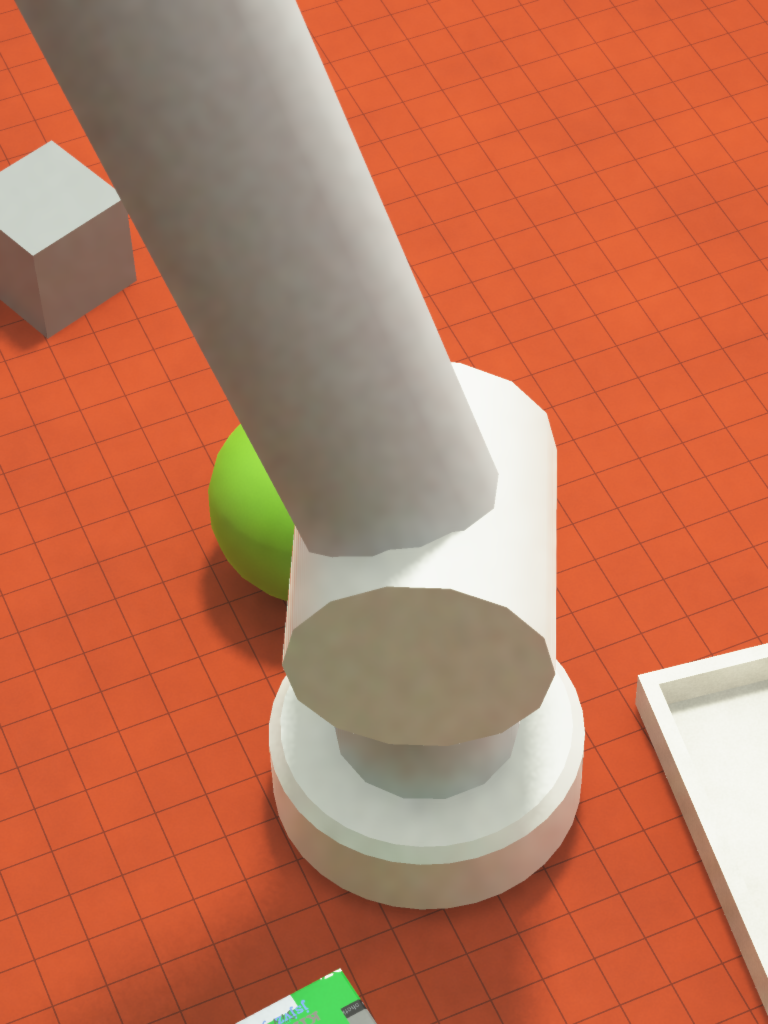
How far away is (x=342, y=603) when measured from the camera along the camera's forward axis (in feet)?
2.31

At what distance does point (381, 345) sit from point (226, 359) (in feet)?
0.13

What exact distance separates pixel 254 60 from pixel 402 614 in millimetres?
184

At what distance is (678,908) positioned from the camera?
814 millimetres

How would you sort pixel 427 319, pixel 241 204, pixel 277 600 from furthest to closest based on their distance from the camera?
pixel 277 600, pixel 427 319, pixel 241 204

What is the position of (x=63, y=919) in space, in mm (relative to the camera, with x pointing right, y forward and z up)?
(-103, 816, -131)

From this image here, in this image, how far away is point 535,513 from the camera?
0.73 m

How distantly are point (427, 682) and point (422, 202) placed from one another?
1.122 feet

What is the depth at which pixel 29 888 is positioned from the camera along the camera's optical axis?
824 millimetres

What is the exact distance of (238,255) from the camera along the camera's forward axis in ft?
2.03

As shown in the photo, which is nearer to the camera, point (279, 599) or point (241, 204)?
point (241, 204)

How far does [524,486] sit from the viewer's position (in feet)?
2.42

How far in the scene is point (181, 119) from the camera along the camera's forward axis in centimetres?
58.6

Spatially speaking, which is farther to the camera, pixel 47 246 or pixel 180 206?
pixel 47 246

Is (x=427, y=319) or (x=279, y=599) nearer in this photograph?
(x=427, y=319)

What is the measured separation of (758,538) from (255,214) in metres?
0.35

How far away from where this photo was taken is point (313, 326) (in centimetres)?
63.9

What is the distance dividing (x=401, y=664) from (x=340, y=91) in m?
0.41

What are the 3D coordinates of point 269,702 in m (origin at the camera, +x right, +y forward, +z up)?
(-0.039, 0.869, -0.065)

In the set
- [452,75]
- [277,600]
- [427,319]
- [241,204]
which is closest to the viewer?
[241,204]

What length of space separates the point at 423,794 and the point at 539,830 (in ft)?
0.13

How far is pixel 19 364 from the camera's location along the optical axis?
0.97 m

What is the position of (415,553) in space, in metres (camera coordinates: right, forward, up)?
(0.009, 0.704, -0.012)
